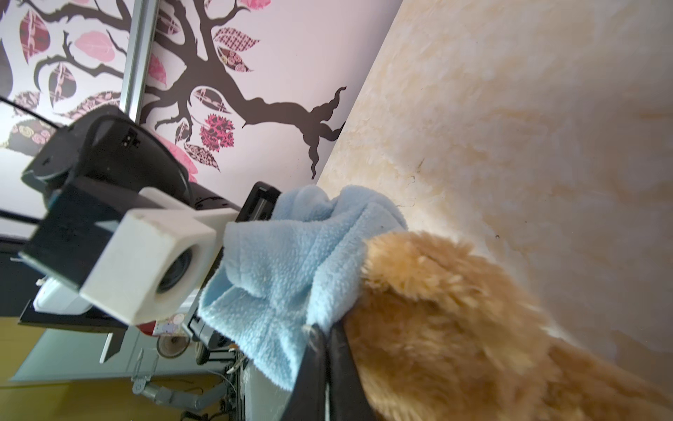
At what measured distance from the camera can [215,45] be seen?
0.501 meters

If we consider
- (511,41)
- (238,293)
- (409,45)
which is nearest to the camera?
(238,293)

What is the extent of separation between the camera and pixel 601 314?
0.177 meters

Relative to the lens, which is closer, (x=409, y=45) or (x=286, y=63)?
(x=409, y=45)

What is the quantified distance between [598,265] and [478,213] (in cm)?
9.9

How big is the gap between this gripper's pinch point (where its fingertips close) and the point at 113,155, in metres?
0.150

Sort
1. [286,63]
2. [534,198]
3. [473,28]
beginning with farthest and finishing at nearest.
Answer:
[286,63] > [473,28] > [534,198]

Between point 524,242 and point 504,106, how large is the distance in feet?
0.491

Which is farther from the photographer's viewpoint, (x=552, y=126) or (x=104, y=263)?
(x=552, y=126)

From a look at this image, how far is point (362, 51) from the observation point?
0.596 metres

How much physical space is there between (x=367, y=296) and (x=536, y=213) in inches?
8.93

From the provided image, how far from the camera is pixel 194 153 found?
22.80 inches

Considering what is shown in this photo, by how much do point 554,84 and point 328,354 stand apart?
1.053ft

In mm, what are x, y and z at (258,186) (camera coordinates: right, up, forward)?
(-46, 9, 161)

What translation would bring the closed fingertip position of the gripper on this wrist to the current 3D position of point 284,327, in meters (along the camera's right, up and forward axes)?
(-0.017, -0.001, 0.008)

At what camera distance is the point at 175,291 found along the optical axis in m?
0.092

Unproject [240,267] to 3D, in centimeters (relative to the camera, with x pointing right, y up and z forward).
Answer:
(-3.8, -2.7, 10.2)

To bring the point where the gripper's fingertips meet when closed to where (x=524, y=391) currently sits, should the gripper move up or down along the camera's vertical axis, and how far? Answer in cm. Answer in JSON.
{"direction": "down", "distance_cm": 1.7}

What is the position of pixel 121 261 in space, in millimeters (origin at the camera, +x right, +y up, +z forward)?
(-64, -18, 74)

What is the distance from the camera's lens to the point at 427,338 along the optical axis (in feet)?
0.285

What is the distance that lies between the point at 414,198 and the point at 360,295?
286mm

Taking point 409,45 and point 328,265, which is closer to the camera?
point 328,265

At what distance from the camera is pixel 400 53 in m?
0.472

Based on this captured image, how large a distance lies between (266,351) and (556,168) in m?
0.283

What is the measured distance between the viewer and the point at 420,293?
3.23 inches

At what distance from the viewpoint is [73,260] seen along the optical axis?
7.2 cm

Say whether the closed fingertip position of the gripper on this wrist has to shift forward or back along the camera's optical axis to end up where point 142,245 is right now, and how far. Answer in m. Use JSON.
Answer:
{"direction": "back", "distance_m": 0.019}
